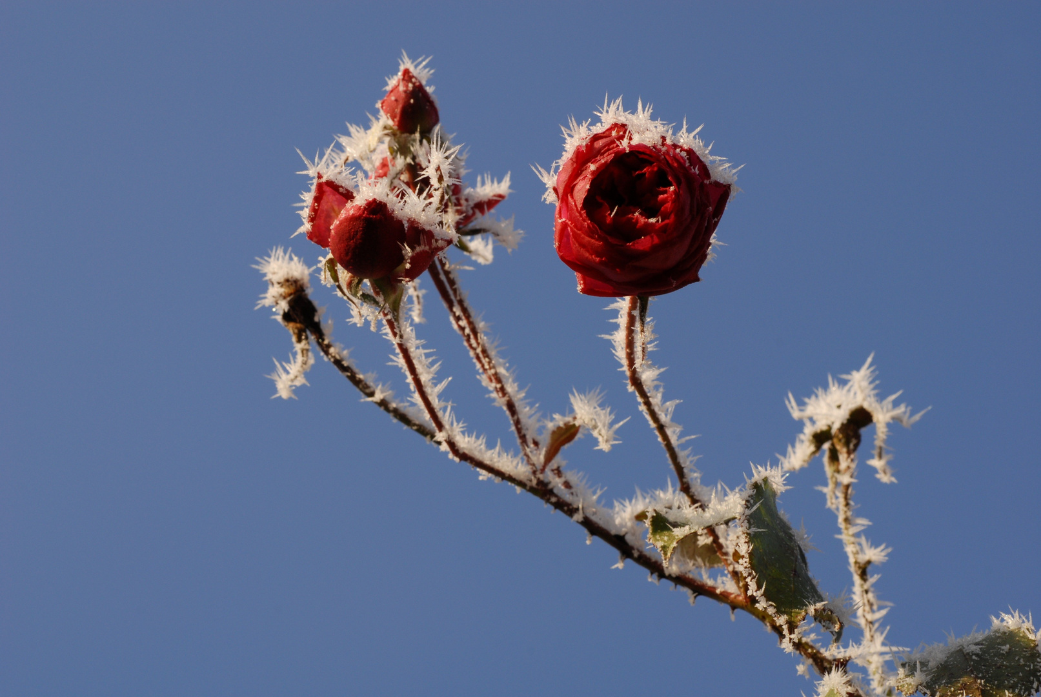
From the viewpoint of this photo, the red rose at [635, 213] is 10.9 inches away.
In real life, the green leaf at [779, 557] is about 2.0 inches long.
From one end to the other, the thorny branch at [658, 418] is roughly 3.9 inches.
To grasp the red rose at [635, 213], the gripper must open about 1.9 inches.
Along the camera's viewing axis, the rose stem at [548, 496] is 13.3 inches out.
